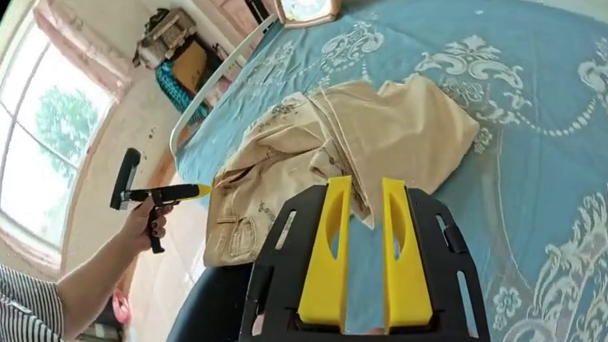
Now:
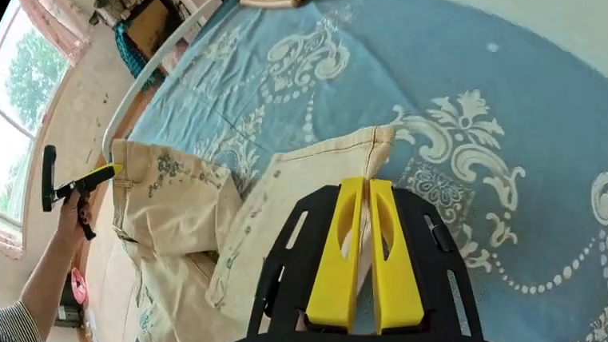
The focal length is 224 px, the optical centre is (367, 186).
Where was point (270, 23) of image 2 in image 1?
[316, 33]
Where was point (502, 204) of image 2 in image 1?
[513, 86]
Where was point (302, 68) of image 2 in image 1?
[351, 50]
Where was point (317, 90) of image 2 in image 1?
[366, 58]
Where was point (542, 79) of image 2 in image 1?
[520, 21]
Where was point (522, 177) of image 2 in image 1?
[520, 70]
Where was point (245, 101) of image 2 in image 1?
[311, 77]
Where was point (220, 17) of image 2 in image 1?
[270, 39]
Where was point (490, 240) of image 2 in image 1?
[511, 105]
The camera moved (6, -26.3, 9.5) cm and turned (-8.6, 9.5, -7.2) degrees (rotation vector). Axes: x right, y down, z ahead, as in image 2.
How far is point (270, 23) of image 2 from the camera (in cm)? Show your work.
In image 1: (316, 33)
Lens distortion: too large to triangulate
Depth: about 55.6 cm
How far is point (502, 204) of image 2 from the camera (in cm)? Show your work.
In image 1: (513, 86)
Lens distortion: too large to triangulate
Depth: about 30.8 cm
